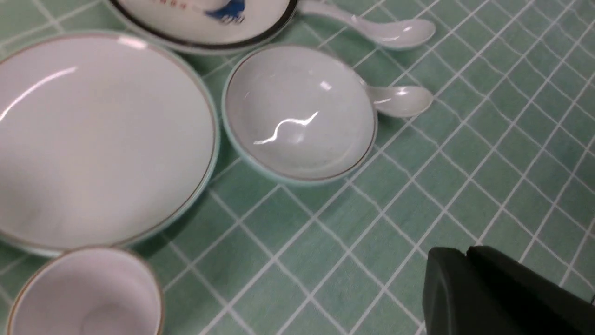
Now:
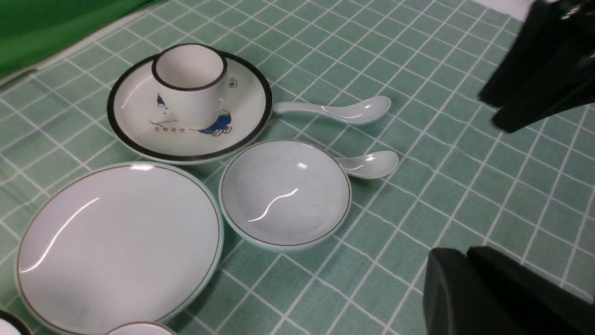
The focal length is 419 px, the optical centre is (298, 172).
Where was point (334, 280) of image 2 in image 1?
[335, 226]
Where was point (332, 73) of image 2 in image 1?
out of view
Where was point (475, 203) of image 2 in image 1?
[497, 165]
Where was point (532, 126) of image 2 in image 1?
[567, 93]
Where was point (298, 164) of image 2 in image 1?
[321, 83]
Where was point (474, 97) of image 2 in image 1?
[516, 47]
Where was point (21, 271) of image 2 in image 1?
out of view
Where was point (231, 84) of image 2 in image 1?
out of view
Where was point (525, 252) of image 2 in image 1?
[538, 230]
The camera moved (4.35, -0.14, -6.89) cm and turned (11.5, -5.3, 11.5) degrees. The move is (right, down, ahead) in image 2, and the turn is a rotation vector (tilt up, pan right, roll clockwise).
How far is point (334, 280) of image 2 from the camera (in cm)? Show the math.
In image 1: (335, 226)
Lens distortion: small
Corrected for the turn = (335, 226) rotated by (-11.5, 5.3, -11.5) degrees = (396, 303)
Shift in x = 396 - 334 = 62 px
Pixels from centre = 396 - 298 = 98 px
Depth = (focal length · move right - pixels from centre · move ahead) / shift = (419 · 4.35 - 98 · (-6.89)) / 62 = (1822.65 - (-675.22)) / 62 = 2497.87 / 62 = 40.3 cm
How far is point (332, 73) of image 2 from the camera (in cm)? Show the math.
In image 1: out of view, so can't triangulate
Estimated depth ≈ 58.2 cm
